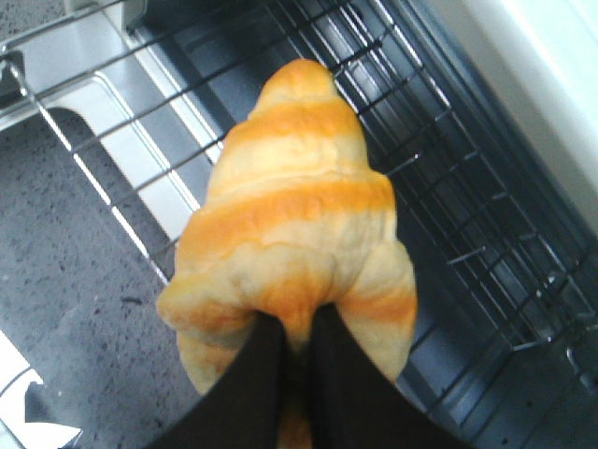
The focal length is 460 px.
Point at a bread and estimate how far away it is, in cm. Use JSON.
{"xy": [291, 234], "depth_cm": 10.7}
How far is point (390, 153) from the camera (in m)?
0.262
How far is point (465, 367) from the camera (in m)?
0.254
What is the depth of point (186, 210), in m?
0.210
